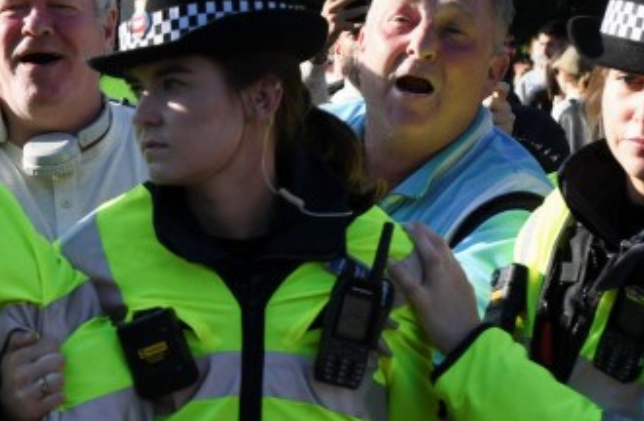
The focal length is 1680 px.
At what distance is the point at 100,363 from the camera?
2.94m

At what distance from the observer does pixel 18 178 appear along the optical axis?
4.37m

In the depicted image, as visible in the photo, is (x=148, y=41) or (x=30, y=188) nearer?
(x=148, y=41)

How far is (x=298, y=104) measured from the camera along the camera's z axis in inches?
129

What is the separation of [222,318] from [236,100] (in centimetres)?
42

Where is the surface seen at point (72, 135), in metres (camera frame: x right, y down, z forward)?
(-0.65, -0.20, 4.38)

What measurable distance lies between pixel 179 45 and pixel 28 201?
1428 mm

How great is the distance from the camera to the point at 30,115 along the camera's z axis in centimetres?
428

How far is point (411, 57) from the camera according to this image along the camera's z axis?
398 centimetres

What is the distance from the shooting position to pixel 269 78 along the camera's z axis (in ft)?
10.4

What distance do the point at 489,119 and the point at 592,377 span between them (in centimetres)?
114

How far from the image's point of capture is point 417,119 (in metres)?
4.00

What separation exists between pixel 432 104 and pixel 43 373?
1.42 meters

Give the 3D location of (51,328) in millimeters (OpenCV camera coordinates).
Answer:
(-492, 215, 3031)

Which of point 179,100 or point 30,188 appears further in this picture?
point 30,188

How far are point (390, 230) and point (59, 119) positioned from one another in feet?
4.82

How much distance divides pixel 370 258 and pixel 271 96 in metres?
0.36

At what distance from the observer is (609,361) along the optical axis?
3057mm

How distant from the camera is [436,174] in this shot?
401cm

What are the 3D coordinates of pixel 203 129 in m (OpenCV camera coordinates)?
(-0.22, -0.15, 3.07)
